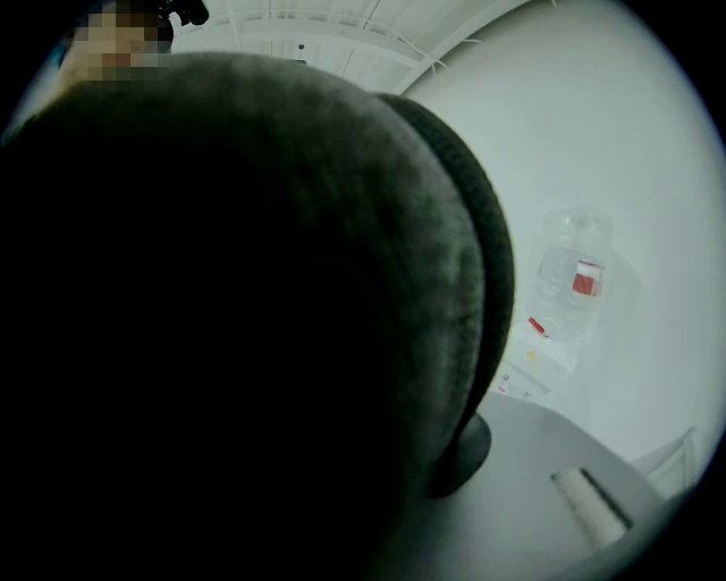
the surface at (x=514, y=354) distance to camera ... 20.1 inches.
